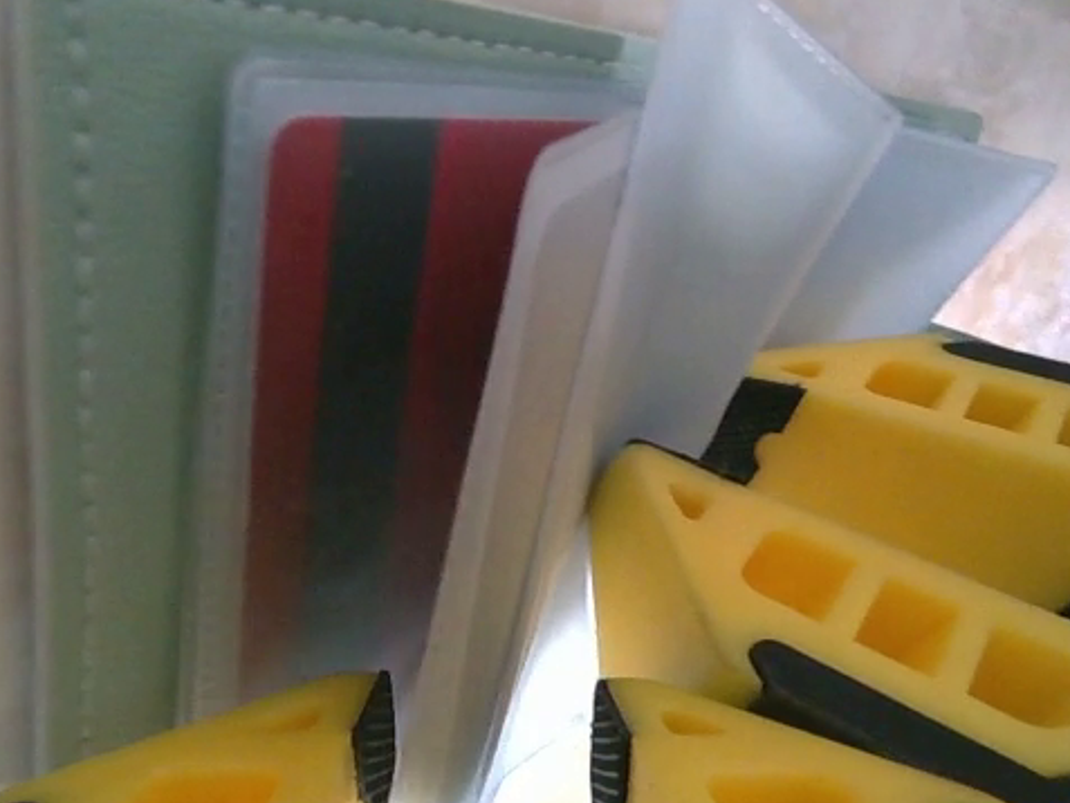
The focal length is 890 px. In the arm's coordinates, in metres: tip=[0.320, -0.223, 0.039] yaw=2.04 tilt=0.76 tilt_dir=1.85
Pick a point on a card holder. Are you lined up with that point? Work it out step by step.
Card holder: pixel (120, 297)
Going straight down, the gripper lands at: (383, 615)
Error right in the picture ~ -0.020 m
Error up in the picture ~ 0.049 m
Picture right, in the arm's axes = (cos(yaw), sin(yaw)) = (cos(2.04), sin(2.04)) = (-0.452, 0.892)
Picture up, in the arm's axes = (-sin(yaw), cos(yaw)) = (-0.892, -0.452)
Move = error right * picture right + error up * picture up = -0.020 * (-0.452, 0.892) + 0.049 * (-0.892, -0.452) = (-0.035, -0.040) m
Target = tip + move = (0.320, -0.223) + (-0.035, -0.040) = (0.285, -0.263) m
Distance to move = sqrt((-0.035)**2 + (-0.040)**2) = 0.053 m
Lined up (within 0.02 m)? 0.053 >= 0.02, so no
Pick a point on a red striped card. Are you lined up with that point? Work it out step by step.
Red striped card: pixel (369, 411)
Going straight down, the gripper lands at: (383, 615)
Error right in the picture ~ 0.001 m
Error up in the picture ~ 0.030 m
Picture right, in the arm's axes = (cos(yaw), sin(yaw)) = (cos(2.04), sin(2.04)) = (-0.452, 0.892)
Picture up, in the arm's axes = (-sin(yaw), cos(yaw)) = (-0.892, -0.452)
Move = error right * picture right + error up * picture up = 0.001 * (-0.452, 0.892) + 0.030 * (-0.892, -0.452) = (-0.027, -0.013) m
Target = tip + move = (0.320, -0.223) + (-0.027, -0.013) = (0.293, -0.236) m
Distance to move = sqrt((-0.027)**2 + (-0.013)**2) = 0.030 m
Lined up (within 0.02 m)? 0.030 >= 0.02, so no
